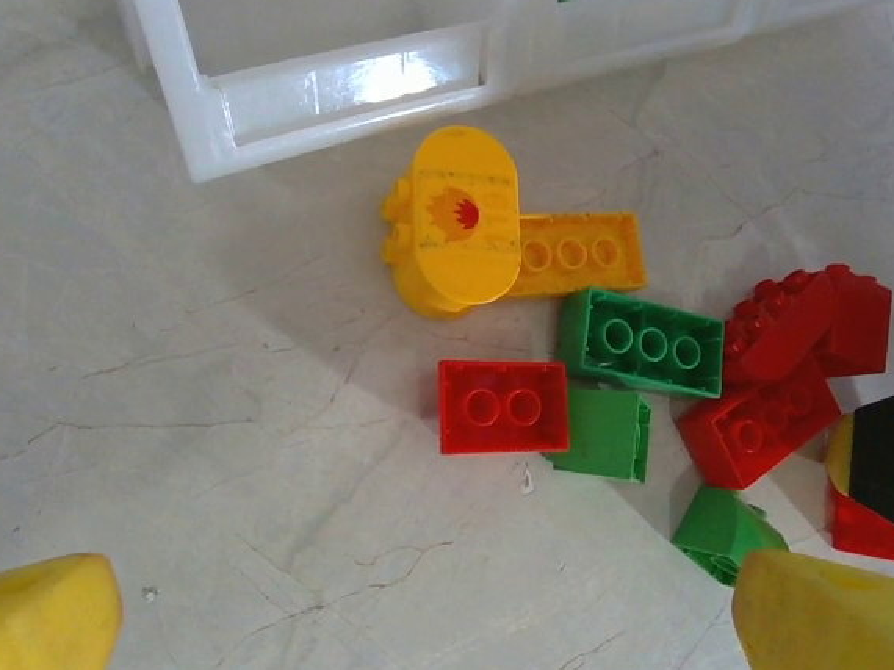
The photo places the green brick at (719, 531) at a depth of 9.3 in.
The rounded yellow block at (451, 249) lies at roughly 8.1 in from the camera.
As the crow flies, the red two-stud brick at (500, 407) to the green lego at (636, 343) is 2.5 in.
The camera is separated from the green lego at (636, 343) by 9.2 in.
